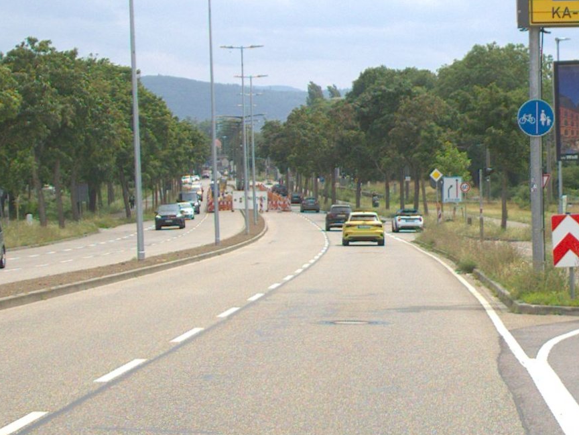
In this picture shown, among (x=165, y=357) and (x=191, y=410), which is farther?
(x=165, y=357)

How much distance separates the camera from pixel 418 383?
19412 millimetres

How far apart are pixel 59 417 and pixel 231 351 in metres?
7.73

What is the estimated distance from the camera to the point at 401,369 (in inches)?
831

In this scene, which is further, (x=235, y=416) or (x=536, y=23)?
(x=536, y=23)

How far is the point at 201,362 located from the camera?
72.1ft

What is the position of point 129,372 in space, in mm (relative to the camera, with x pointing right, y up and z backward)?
(-1452, -1397, -20920)

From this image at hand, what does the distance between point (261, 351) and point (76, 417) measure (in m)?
7.47

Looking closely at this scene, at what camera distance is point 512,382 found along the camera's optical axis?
64.9 ft

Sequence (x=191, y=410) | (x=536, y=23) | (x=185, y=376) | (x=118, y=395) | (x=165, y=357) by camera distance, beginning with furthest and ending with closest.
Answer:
(x=536, y=23) > (x=165, y=357) > (x=185, y=376) > (x=118, y=395) > (x=191, y=410)

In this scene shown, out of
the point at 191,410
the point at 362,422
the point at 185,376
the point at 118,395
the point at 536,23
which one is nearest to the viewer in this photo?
the point at 362,422

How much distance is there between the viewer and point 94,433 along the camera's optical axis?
15.2m

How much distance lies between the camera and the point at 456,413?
16.9 metres

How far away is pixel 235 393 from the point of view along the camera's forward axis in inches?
729

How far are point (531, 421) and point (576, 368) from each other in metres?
5.48

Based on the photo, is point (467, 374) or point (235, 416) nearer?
point (235, 416)

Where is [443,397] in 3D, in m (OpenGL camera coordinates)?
(1.23, -1.42, -18.26)

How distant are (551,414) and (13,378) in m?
5.37

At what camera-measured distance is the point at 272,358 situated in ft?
75.3

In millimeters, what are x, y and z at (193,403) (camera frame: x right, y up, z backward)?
(-739, -1414, -17652)

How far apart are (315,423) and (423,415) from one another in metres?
0.98

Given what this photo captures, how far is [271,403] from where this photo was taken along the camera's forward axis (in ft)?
58.0

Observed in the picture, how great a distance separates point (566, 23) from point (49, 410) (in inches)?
826
